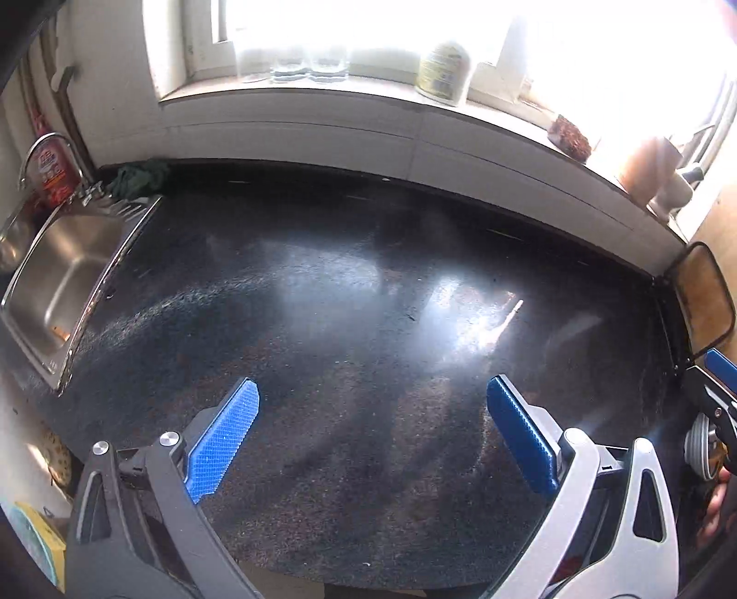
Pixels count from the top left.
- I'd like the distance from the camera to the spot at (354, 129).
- 35.3 cm
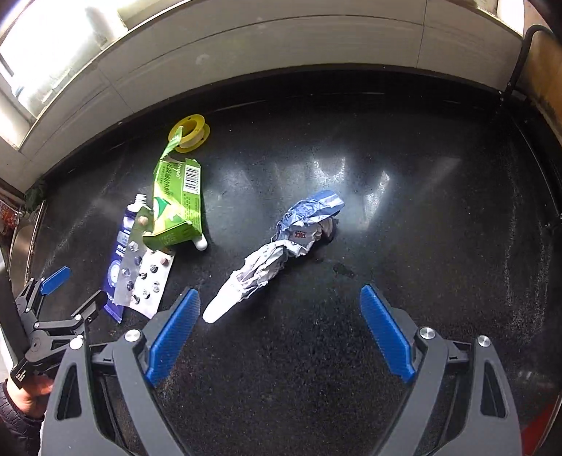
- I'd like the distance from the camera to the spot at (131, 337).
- 6.4 cm
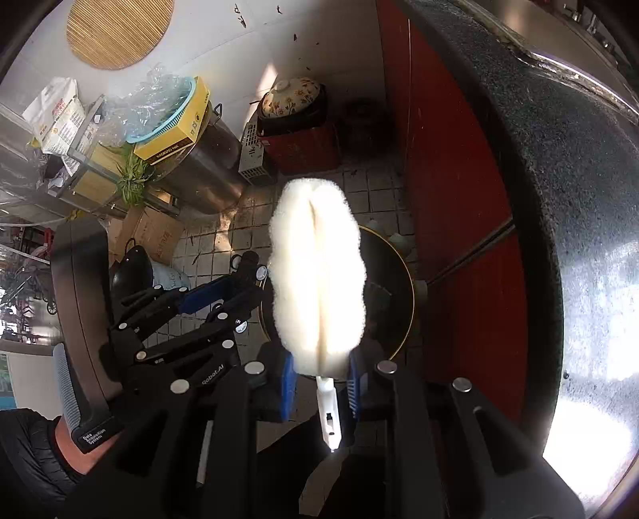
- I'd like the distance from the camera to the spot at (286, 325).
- 9.5 cm
